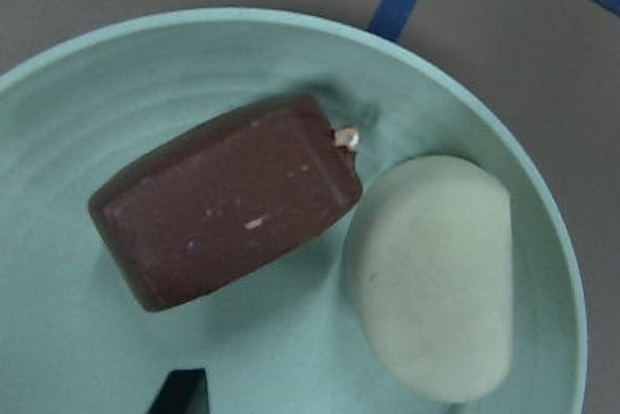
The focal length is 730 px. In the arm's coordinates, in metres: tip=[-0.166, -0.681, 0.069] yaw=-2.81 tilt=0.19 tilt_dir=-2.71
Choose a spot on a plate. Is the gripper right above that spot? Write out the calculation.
Plate: at (13, 361)
Where the gripper would land: (396, 336)
Error right in the image: about -0.103 m
Error up in the image: about -0.012 m
Image right, in the arm's axes = (cos(yaw), sin(yaw)) = (cos(-2.81), sin(-2.81)) = (-0.946, -0.326)
Image up, in the arm's axes = (-sin(yaw), cos(yaw)) = (0.326, -0.946)
Move = error right * image right + error up * image up = -0.103 * (-0.946, -0.326) + (-0.012) * (0.326, -0.946) = (0.094, 0.045) m
New position = tip + move = (-0.166, -0.681) + (0.094, 0.045) = (-0.072, -0.636) m
Distance to move = sqrt(0.094^2 + 0.045^2) = 0.104 m
Lined up (within 0.02 m)? 0.104 >= 0.02, so no
